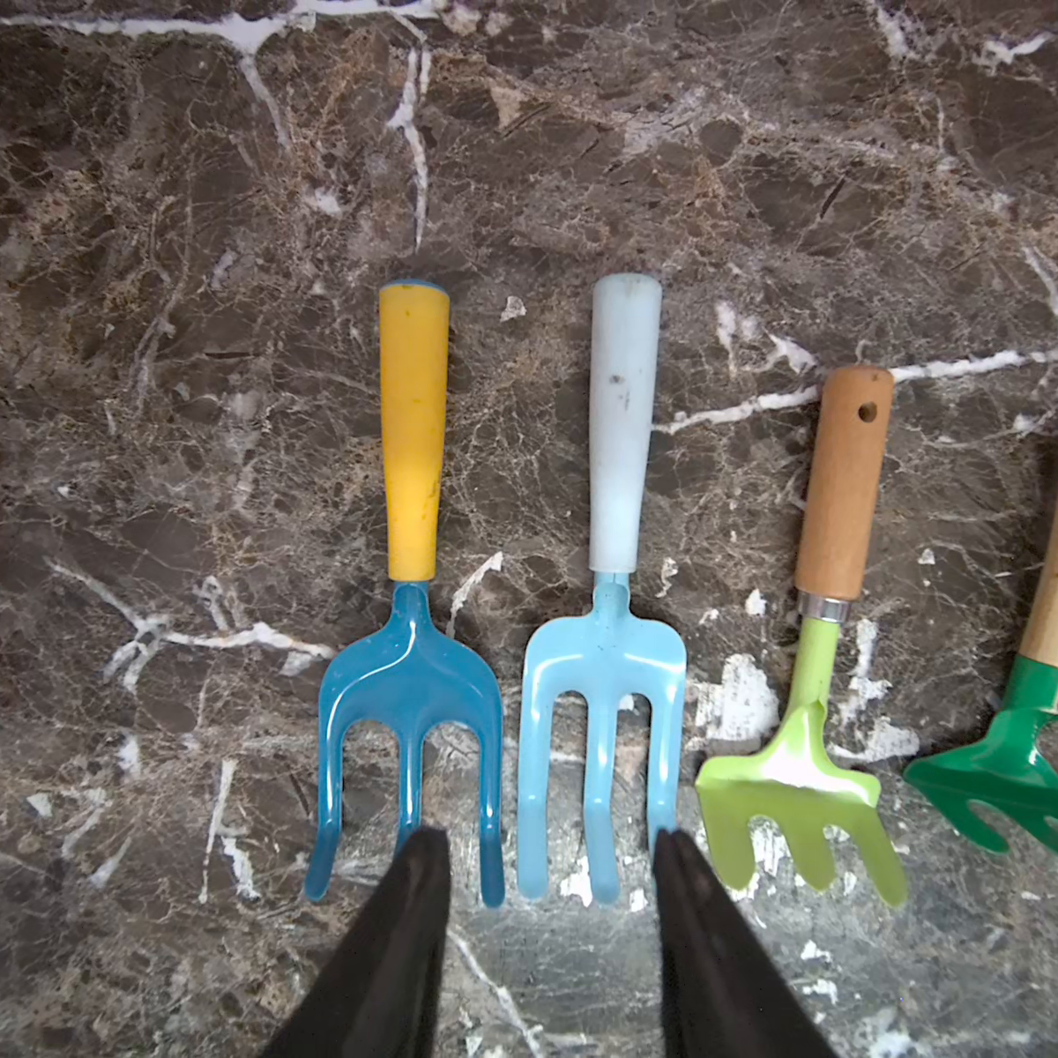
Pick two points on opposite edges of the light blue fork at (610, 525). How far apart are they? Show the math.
Actual span ≈ 21.4 cm
Opposite edges: (592, 894), (624, 274)
Span in the image = √((624 - 592)² + (894 - 274)²) = 621 px
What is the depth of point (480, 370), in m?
0.234
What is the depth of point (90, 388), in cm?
23.2
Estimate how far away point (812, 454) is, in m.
0.226
